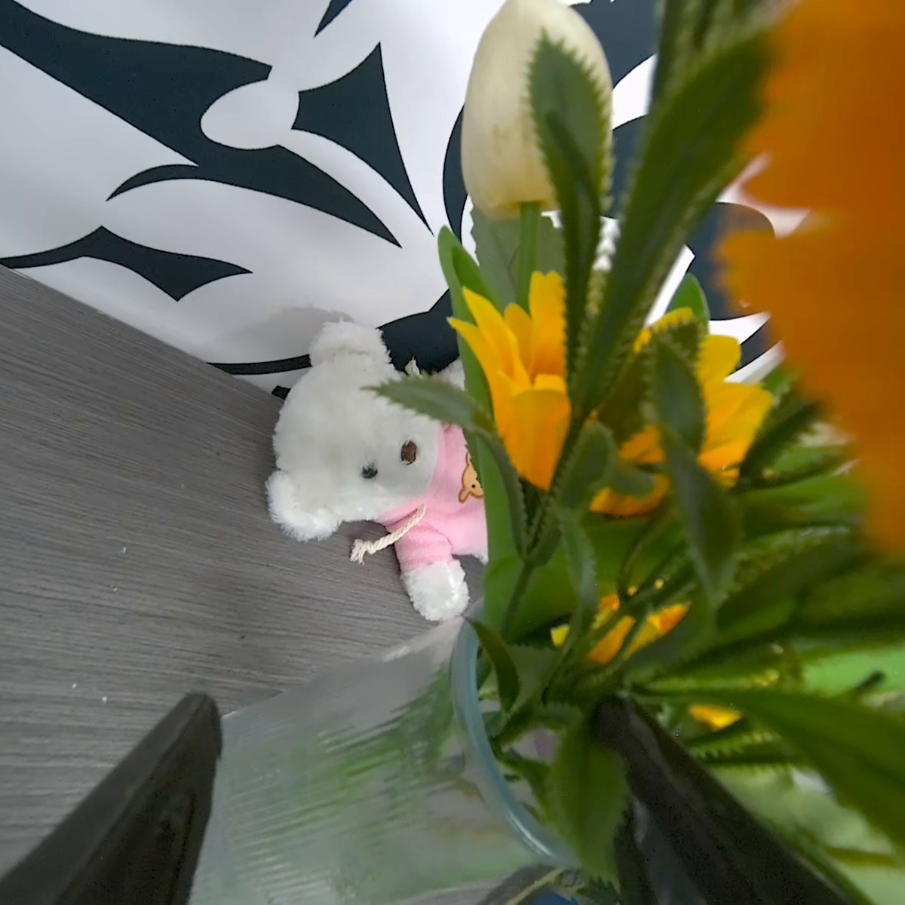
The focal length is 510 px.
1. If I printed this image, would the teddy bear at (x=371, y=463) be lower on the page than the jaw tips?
no
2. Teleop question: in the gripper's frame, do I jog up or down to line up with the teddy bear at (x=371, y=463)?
down
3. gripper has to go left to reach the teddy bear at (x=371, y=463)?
yes
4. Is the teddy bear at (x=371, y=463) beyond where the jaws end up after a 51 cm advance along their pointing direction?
no
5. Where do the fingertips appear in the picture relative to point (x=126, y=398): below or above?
below
